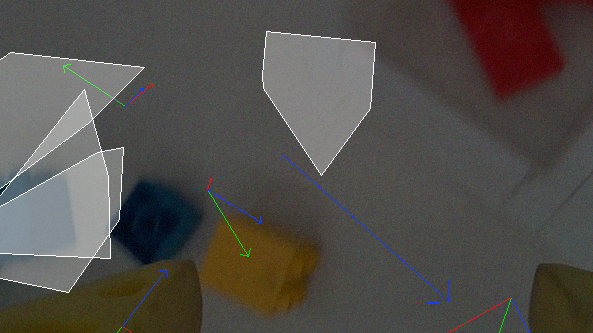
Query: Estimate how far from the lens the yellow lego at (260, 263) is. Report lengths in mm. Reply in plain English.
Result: Depth: 239 mm.
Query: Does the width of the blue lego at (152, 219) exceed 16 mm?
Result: Yes.
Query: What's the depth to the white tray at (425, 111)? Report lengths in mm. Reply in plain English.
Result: The camera is 226 mm from the white tray at (425, 111).
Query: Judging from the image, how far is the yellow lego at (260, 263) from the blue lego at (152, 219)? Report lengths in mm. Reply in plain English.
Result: Roughly 66 mm.
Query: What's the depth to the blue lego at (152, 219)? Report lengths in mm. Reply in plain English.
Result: 268 mm.
